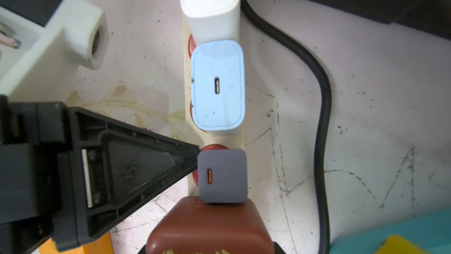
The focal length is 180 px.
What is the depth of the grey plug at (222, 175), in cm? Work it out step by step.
Real size ≈ 2.8 cm
Endpoints: (197, 177), (247, 175)
Size in the image = √((247 - 197)² + (177 - 175)²) = 50 px
Depth = focal length · real size / size in the image = 180 · 2.8 / 50 = 10.1 cm
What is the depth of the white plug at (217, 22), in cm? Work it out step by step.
Real size ≈ 2.6 cm
Endpoints: (186, 22), (239, 22)
Size in the image = 239 - 186 = 53 px
Depth = focal length · real size / size in the image = 180 · 2.6 / 53 = 8.8 cm
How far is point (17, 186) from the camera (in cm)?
6.5
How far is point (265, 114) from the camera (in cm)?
15.6
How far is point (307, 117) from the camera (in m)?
0.15
